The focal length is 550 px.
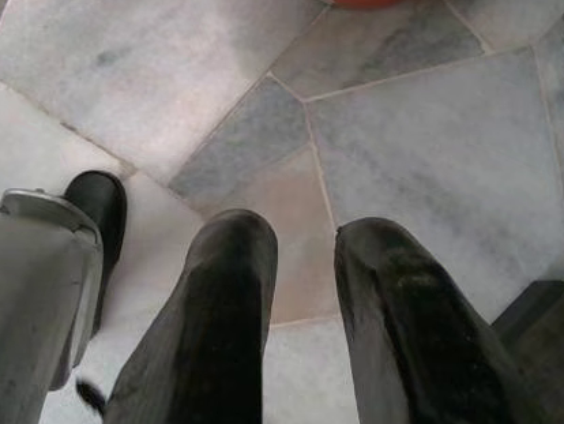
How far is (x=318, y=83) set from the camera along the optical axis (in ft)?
2.04

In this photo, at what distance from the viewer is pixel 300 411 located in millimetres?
663

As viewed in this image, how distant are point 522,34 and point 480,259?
274mm

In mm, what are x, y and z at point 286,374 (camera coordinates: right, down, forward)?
(5, 191, 650)

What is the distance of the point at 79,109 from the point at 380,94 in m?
0.34

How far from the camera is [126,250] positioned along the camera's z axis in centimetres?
62.6

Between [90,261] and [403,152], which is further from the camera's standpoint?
[403,152]

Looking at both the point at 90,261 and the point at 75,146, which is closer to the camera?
the point at 90,261

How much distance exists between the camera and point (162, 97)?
601 millimetres

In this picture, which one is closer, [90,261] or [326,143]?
[90,261]

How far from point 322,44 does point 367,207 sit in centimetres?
19.5

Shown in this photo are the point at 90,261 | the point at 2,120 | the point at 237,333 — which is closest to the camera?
the point at 237,333

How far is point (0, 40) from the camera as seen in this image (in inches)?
22.52

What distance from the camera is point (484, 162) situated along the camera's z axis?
659 millimetres

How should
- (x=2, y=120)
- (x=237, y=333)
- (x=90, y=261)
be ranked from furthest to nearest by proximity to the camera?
(x=2, y=120), (x=90, y=261), (x=237, y=333)

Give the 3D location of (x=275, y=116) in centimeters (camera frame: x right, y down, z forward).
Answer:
(-0.8, -10.8, 62.0)

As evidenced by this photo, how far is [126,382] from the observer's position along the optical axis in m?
0.06

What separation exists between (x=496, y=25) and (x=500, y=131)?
0.12 m

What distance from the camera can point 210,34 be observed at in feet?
1.97

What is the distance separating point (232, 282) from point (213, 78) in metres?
0.56

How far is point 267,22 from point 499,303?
0.44 meters

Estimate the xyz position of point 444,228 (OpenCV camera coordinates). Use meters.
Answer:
(0.195, 0.019, 0.661)

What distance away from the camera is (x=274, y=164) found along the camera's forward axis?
24.59 inches
